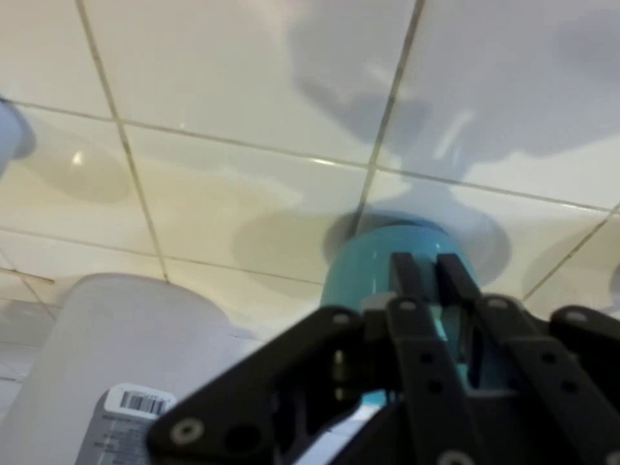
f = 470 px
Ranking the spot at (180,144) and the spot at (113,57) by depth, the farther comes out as the spot at (180,144).
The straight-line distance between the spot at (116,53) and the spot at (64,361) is 19.4 cm.
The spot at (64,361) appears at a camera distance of 29.0 cm.
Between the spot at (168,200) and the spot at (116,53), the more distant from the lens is the spot at (168,200).
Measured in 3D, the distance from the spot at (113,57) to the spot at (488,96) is 14.0 cm.
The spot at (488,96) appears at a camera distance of 16.8 cm.
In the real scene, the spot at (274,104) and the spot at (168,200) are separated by 9.2 cm, point to point.
